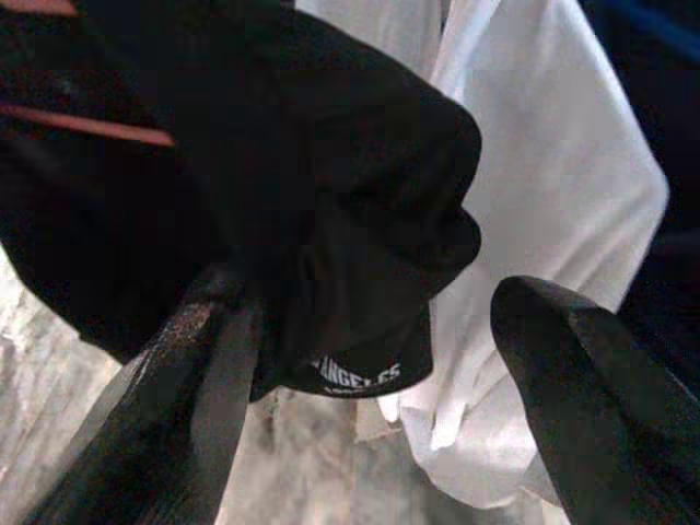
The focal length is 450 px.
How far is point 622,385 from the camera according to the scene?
0.06 meters

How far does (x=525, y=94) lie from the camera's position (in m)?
0.23

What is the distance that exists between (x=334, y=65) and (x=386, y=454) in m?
0.75

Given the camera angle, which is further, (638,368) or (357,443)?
(357,443)

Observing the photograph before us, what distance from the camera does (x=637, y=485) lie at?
61mm

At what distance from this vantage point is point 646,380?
63 mm

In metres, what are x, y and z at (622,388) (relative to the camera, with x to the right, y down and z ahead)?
(0.038, 0.018, 0.062)

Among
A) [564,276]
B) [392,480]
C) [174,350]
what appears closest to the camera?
[174,350]

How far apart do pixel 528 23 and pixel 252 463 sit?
754 mm

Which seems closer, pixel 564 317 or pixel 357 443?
pixel 564 317

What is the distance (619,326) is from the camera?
72mm

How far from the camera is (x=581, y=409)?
0.07m

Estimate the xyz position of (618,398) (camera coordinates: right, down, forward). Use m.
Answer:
(0.037, 0.019, 0.061)

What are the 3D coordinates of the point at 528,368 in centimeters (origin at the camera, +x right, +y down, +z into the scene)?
(3.4, 2.0, 8.6)

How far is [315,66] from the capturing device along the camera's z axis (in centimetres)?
11.2

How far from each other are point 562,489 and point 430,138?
3.63 inches

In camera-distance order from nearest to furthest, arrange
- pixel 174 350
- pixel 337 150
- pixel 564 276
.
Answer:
1. pixel 174 350
2. pixel 337 150
3. pixel 564 276

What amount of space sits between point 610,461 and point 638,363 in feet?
0.05

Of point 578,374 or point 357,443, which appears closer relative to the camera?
point 578,374

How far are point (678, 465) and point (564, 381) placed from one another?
19mm

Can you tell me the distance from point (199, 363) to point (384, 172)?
8.2cm

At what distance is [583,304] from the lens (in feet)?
0.25

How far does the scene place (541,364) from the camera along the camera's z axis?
0.264 ft
